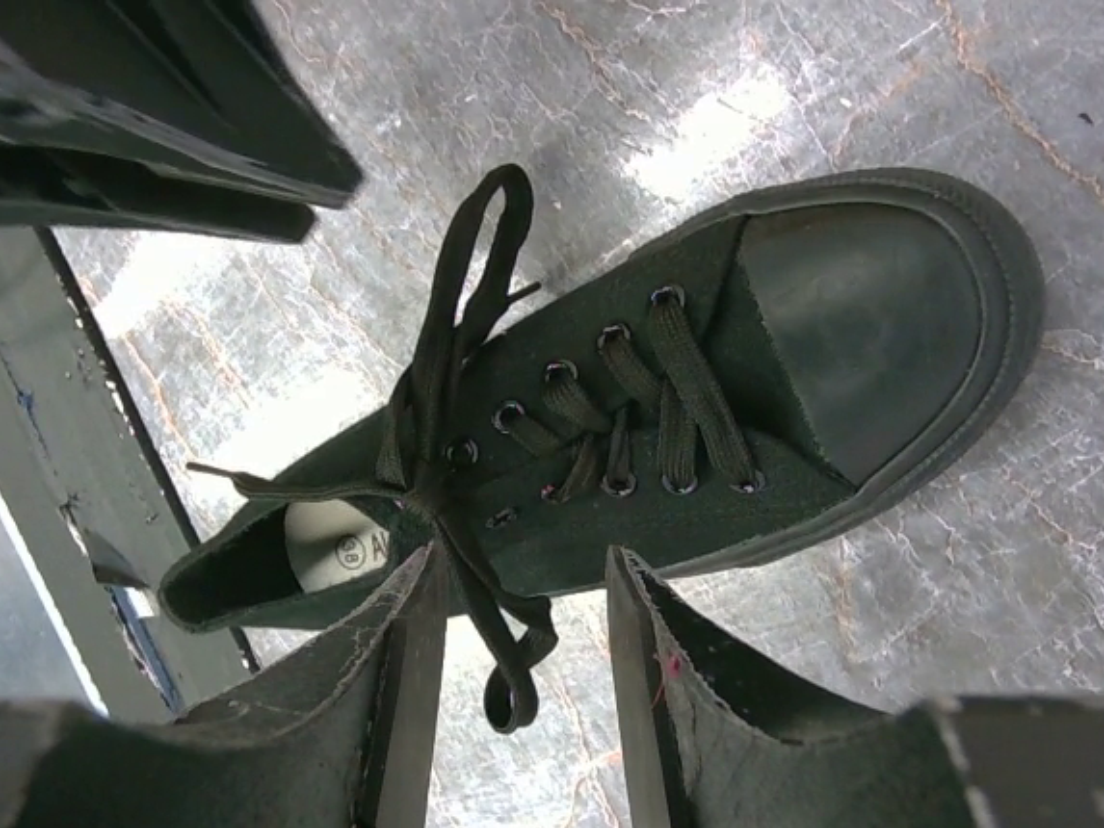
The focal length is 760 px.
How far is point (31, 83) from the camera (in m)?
0.124
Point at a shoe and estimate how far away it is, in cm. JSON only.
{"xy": [725, 403], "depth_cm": 17.1}
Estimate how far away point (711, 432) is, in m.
0.173
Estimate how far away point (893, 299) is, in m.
0.152
